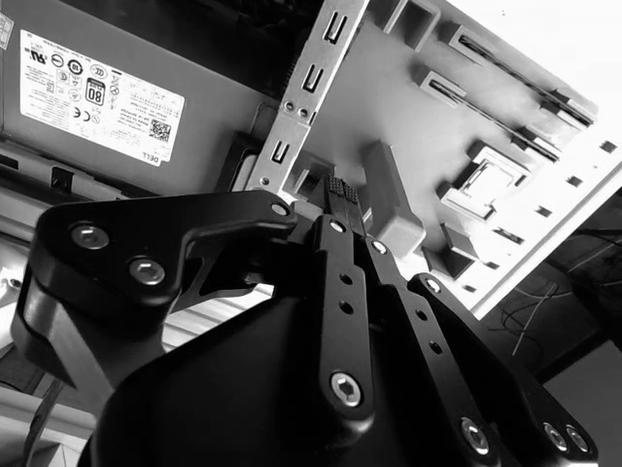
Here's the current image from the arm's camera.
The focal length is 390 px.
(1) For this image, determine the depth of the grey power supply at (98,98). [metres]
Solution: ~0.191 m
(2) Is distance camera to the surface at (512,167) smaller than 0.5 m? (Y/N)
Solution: Y
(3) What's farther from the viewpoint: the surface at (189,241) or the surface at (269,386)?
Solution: the surface at (189,241)
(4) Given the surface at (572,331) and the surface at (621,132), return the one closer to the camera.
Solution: the surface at (621,132)
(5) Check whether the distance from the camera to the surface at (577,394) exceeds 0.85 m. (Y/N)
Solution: Y
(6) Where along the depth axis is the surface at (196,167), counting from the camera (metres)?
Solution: ~0.209 m
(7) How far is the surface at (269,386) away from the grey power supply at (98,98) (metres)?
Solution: ~0.184 m
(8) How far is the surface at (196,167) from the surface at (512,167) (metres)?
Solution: ~0.290 m
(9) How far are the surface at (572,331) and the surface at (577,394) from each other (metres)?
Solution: ~0.283 m
